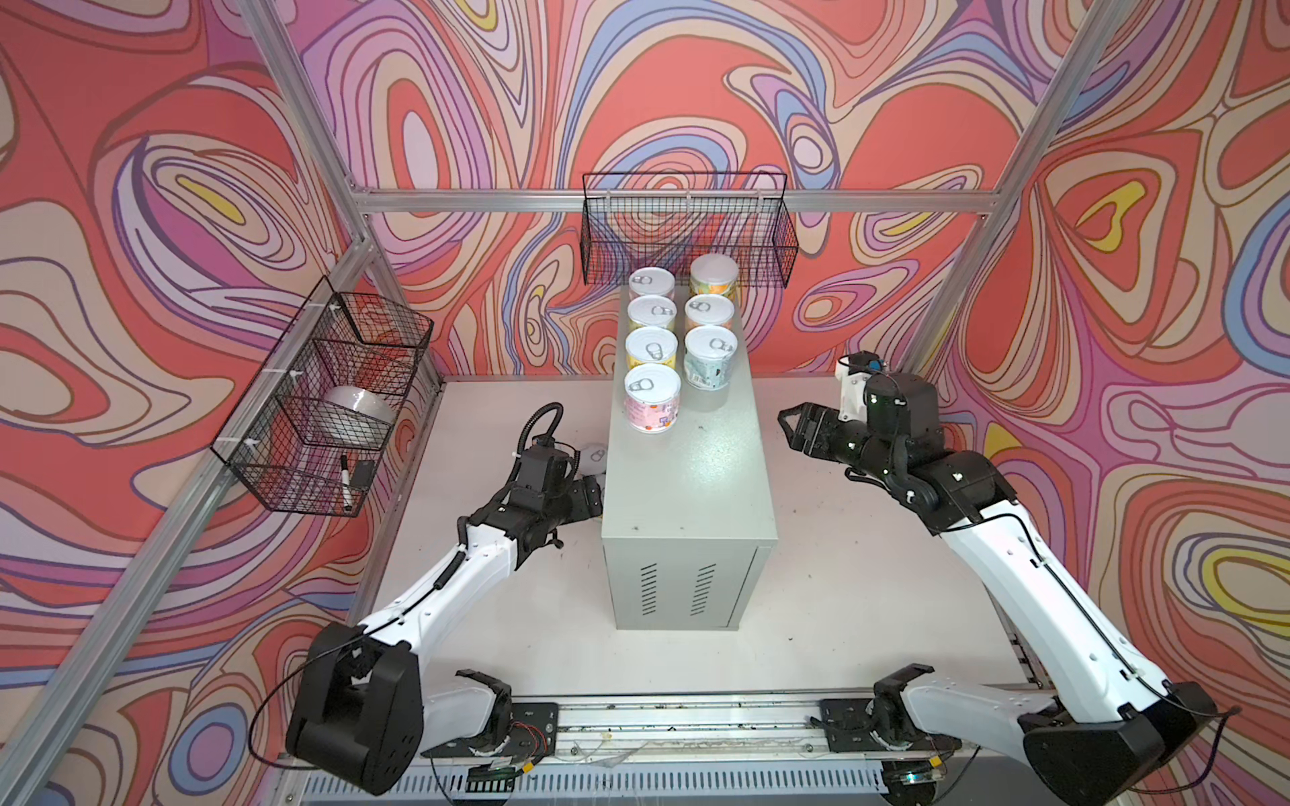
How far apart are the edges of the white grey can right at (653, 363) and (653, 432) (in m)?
0.096
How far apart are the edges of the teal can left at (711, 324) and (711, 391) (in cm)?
10.2
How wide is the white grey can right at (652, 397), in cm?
7.3
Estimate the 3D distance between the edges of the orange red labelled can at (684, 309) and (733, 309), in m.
0.076
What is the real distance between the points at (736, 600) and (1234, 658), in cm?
56.6
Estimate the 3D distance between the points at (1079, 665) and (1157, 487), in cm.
43.3
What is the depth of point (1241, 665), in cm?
55.9
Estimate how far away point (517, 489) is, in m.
0.661
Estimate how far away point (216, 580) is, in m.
0.639
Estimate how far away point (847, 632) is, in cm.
84.9
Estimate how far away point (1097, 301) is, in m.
0.736
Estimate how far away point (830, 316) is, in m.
1.166
